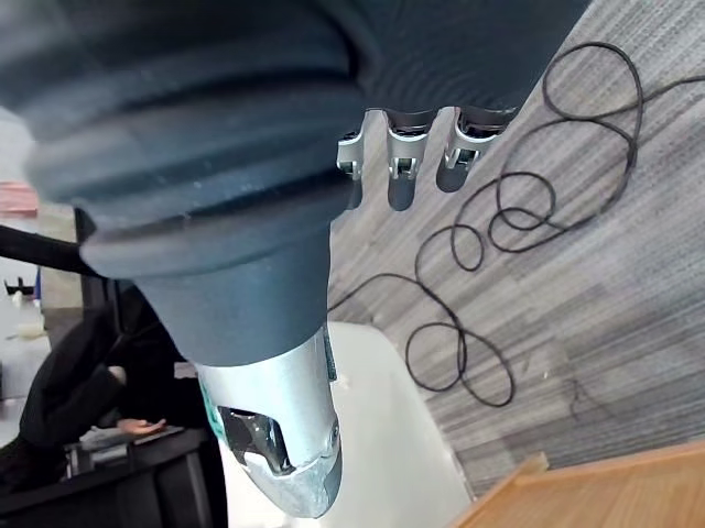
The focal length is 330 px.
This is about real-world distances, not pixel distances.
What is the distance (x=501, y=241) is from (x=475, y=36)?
677 mm

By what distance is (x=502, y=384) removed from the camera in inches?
27.08

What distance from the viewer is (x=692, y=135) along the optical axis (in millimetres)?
452

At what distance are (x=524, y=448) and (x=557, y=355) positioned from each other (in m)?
0.207

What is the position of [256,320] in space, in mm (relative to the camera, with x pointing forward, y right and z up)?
(73, -19, -10)

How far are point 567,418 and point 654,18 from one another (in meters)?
0.649

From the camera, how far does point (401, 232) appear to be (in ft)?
2.882

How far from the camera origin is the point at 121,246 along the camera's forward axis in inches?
2.37

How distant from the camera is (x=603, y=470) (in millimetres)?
442

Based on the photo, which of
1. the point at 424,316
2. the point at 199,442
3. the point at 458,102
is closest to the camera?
the point at 458,102

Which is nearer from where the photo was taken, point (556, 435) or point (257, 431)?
point (257, 431)

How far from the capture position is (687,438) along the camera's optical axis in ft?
1.557

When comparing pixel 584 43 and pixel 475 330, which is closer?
pixel 584 43

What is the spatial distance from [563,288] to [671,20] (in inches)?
16.49

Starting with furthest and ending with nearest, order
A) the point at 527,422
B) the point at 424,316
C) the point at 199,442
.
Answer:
the point at 199,442, the point at 424,316, the point at 527,422

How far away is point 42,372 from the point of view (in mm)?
1014

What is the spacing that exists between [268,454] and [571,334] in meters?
0.642

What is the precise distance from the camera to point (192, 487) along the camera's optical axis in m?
0.938

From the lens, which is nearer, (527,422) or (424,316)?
(527,422)

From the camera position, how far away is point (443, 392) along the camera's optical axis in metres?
0.805

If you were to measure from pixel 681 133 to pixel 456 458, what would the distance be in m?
0.738

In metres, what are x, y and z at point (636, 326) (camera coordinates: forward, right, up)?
(0.516, 0.452, -0.076)

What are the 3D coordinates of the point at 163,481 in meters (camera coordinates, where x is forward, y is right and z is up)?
(0.939, -0.511, -0.577)
